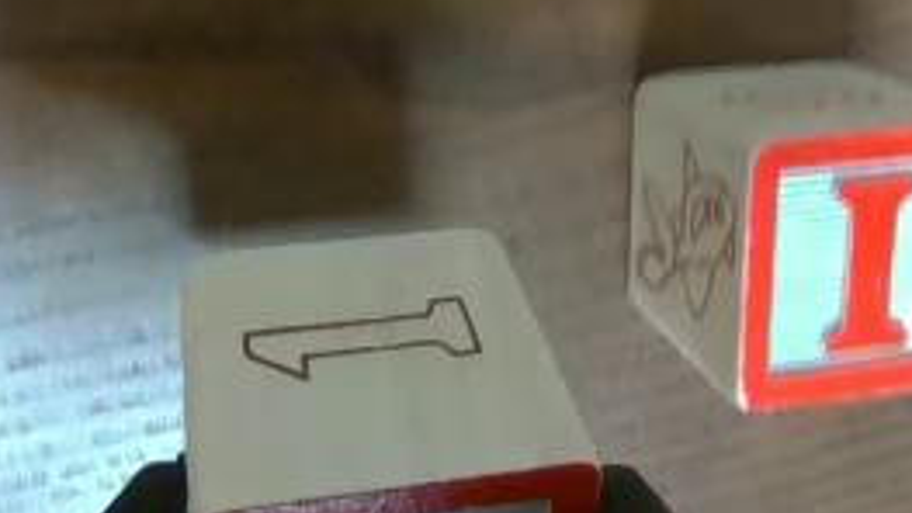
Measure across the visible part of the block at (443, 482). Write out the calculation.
Physical size ~ 2.9 cm
Endpoints: (187, 508), (598, 467)
Size in the image = sqrt((598 - 187)**2 + (508 - 467)**2) = 413 px
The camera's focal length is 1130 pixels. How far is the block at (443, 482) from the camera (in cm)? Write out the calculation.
Distance = focal length * physical size / size in the image = 1130 * 2.9 / 413 = 7.9 cm
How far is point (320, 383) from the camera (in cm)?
8.8
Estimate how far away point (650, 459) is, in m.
0.154
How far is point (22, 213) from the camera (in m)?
0.129
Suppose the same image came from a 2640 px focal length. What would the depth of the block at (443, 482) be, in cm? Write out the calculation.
Distance = focal length * physical size / size in the image = 2640 * 2.9 / 413 = 18.5 cm
